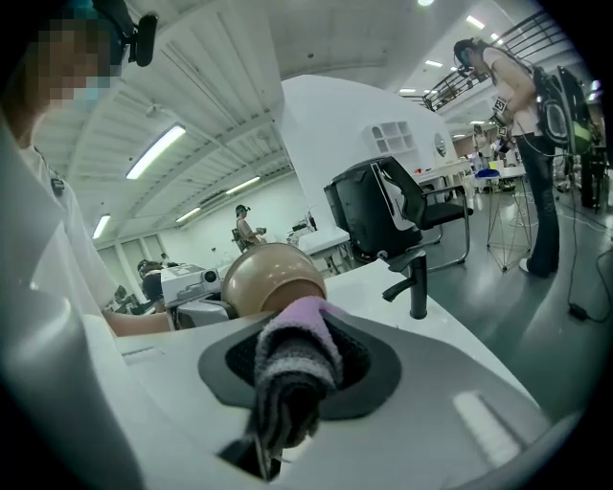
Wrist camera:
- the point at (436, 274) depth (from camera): 3.0 feet.
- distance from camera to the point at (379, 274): 1.8 feet.
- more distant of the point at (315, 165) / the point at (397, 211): The point at (315, 165).
